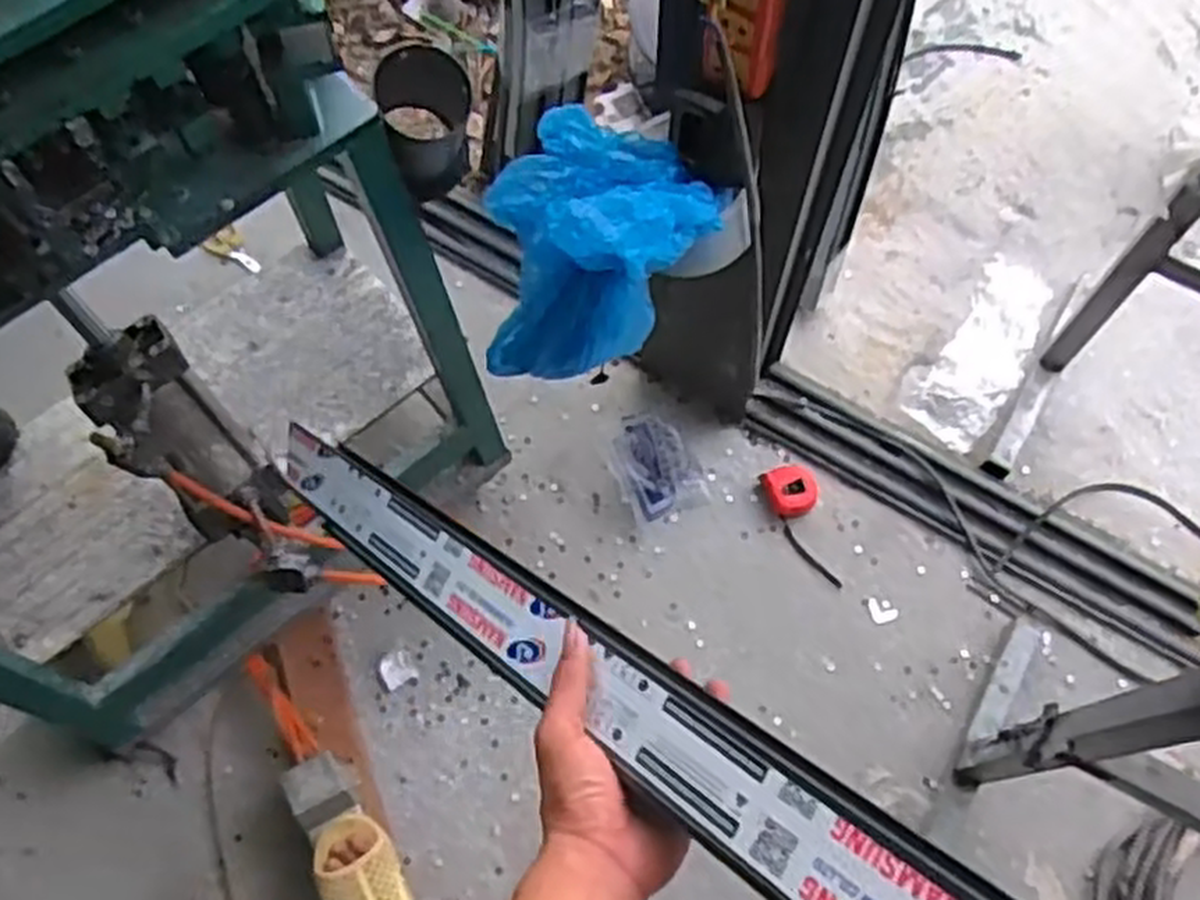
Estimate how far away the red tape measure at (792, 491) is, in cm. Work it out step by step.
Endpoints: (761, 490), (819, 490)
Physical span ~ 9.0 cm
Span in pixels = 819 - 761 = 58 px
Focal length ~ 980 px
Depth = focal length * physical span / span in pixels = 980 * 9.0 / 58 = 152.1 cm
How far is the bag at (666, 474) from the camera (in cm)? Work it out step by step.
Endpoints: (635, 415), (673, 513)
Physical span ~ 16.3 cm
Span in pixels = sqrt((673 - 635)**2 + (513 - 415)**2) = 105 px
Depth = focal length * physical span / span in pixels = 980 * 16.3 / 105 = 152.1 cm
